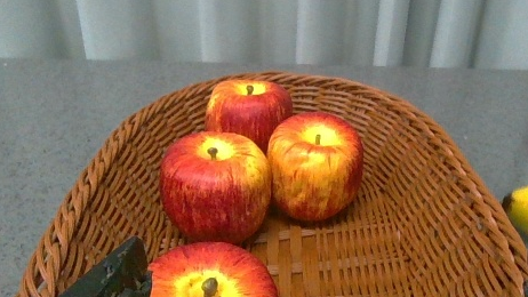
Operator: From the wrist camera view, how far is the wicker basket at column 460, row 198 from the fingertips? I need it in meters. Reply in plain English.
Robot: The gap from the gripper tips to the wicker basket at column 460, row 198 is around 0.194m.
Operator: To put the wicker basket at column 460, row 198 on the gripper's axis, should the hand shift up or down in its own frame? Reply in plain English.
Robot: To aim directly at the wicker basket at column 460, row 198, the end effector must shift, in its own frame, down.
